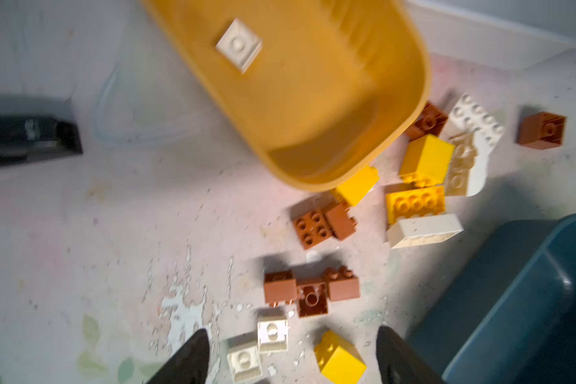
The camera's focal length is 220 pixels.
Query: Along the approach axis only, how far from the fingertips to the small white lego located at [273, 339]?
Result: ~89 mm
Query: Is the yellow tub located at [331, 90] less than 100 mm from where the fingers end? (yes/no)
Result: No
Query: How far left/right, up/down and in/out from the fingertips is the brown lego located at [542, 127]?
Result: Right 291 mm; up 55 mm; forward 199 mm
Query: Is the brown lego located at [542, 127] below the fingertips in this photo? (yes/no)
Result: No
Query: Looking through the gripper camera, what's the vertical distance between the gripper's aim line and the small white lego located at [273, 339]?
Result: Down 134 mm
